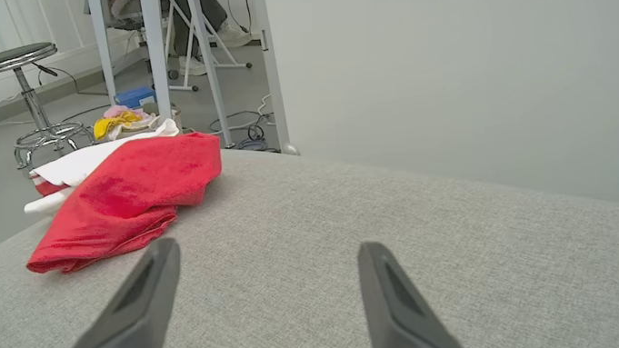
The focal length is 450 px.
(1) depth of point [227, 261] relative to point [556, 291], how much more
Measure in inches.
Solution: 2.8
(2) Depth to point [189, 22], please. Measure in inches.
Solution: 99.2
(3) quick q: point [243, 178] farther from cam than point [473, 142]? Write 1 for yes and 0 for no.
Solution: 0
